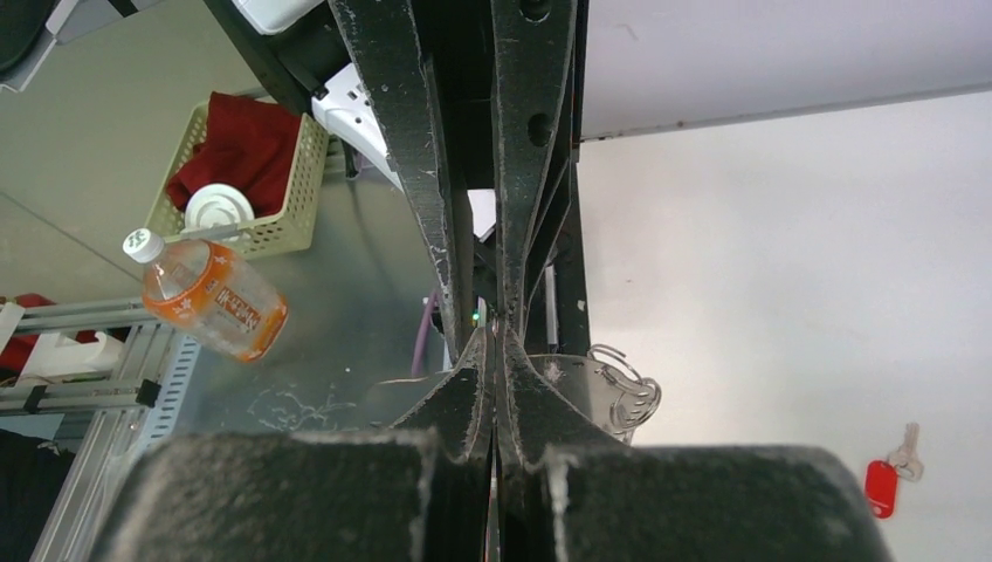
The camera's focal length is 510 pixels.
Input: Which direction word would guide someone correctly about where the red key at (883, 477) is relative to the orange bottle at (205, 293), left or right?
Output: right
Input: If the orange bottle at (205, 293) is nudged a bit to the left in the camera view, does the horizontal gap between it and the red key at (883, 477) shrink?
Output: no
